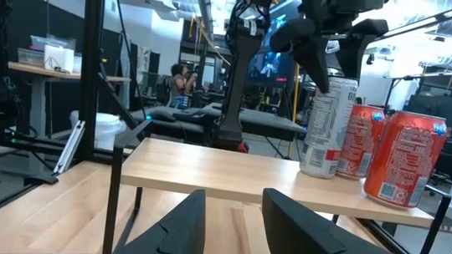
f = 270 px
Sideways, where's the red-and-white can at (367, 120) compared to the fingertips?
Answer: right: 8.3 in
Estimate how much forward motion is left before the fingertips come level with the red-and-white can at (367, 120).
Answer: 11.1 in
